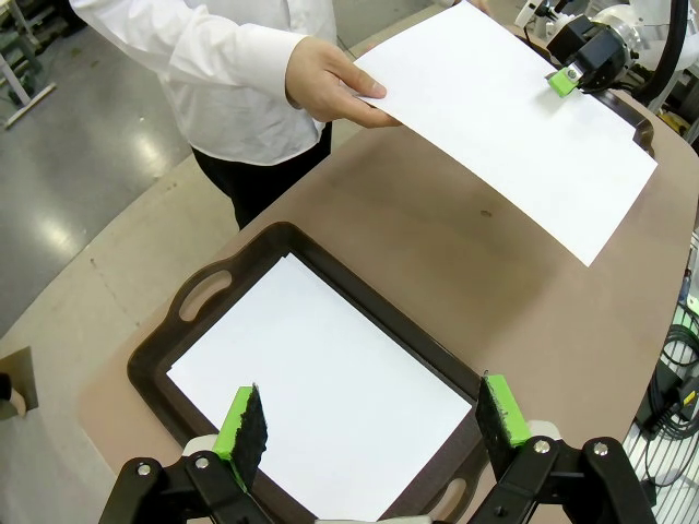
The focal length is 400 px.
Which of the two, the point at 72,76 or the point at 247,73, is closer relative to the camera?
the point at 247,73

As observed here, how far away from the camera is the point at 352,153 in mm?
589

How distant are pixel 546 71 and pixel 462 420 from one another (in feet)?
1.334

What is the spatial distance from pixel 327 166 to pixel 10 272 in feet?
5.837

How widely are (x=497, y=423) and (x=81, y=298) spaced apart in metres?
1.683

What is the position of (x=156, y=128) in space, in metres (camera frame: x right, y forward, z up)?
(-0.947, 1.728, 0.689)

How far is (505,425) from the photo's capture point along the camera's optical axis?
0.106 metres

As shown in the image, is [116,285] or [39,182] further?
[39,182]

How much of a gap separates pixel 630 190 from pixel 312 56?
346 millimetres

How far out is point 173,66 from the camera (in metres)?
0.405

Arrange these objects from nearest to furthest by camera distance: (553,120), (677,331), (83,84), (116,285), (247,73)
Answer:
(553,120) → (247,73) → (677,331) → (116,285) → (83,84)

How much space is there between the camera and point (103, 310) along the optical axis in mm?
1338

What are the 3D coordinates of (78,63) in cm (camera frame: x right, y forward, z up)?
(-186.0, 201.5, 140.3)

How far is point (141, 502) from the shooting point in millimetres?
72

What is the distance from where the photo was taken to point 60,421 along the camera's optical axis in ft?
3.741

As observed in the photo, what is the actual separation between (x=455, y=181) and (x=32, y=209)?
201.1 cm

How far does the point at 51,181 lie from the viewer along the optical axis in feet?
5.256

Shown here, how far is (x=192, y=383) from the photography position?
43.6cm

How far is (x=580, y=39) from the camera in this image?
0.344 metres

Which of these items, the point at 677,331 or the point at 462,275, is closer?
the point at 462,275

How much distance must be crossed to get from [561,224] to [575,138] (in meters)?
0.101

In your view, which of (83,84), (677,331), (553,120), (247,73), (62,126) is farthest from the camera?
(83,84)

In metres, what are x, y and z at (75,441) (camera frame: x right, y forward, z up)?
(-1.004, 1.115, -0.648)
